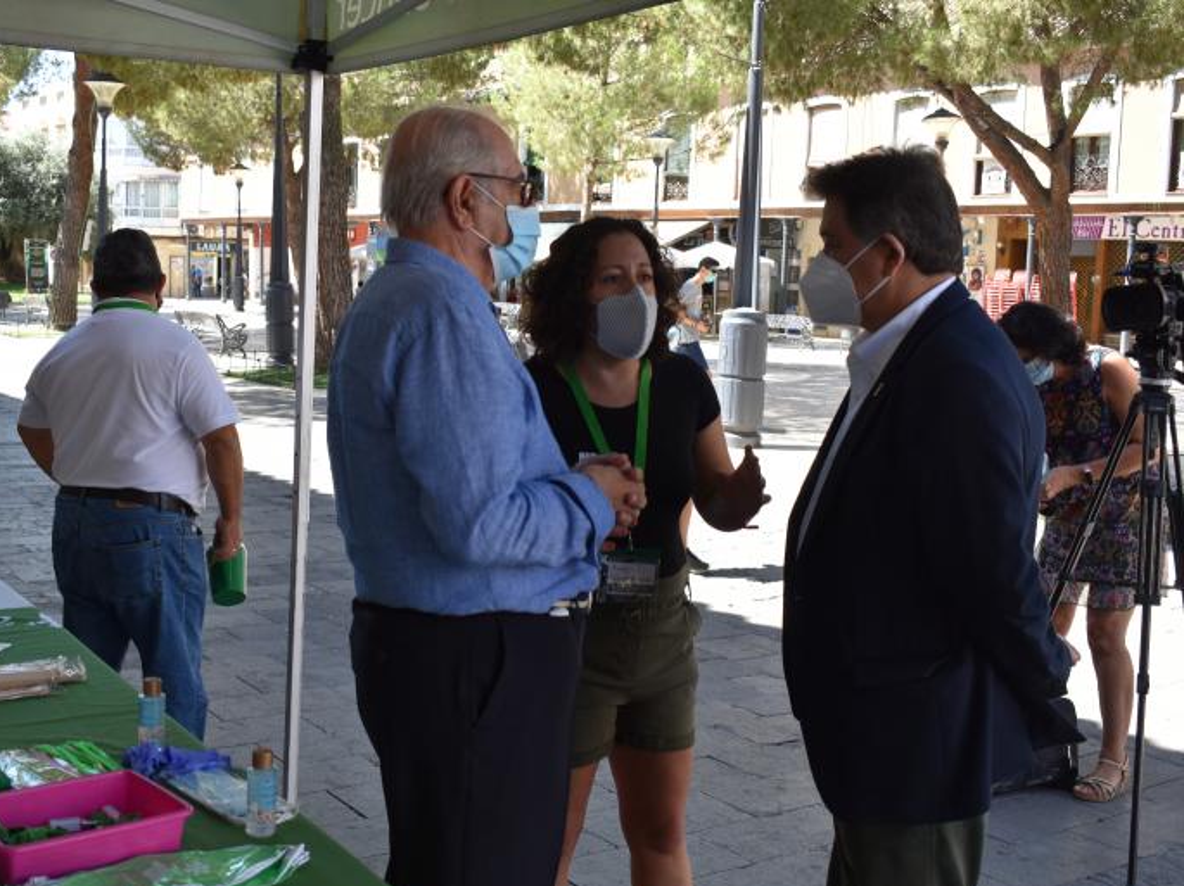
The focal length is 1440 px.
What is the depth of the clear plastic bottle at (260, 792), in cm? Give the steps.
Endpoints: (263, 745), (261, 838)
Actual size: about 14.1 cm
Size in the image = sqrt((263 - 261)^2 + (838 - 745)^2) = 93 px
Depth = focal length * actual size / size in the image = 1440 * 14.1 / 93 = 218.3 cm
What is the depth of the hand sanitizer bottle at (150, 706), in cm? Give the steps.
Endpoints: (152, 677), (152, 743)
Actual size: about 11.8 cm
Size in the image = 743 - 677 = 66 px
Depth = focal length * actual size / size in the image = 1440 * 11.8 / 66 = 257.5 cm
